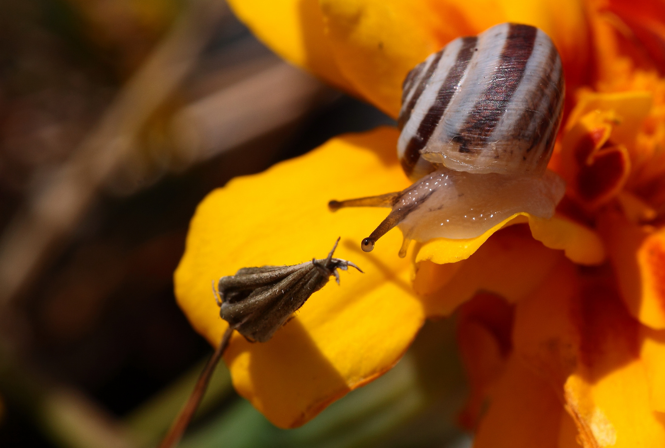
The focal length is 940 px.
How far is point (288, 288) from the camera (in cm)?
4.8
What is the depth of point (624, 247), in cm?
5.4
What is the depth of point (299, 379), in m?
0.051
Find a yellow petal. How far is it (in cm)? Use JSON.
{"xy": [294, 237], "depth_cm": 5.4}
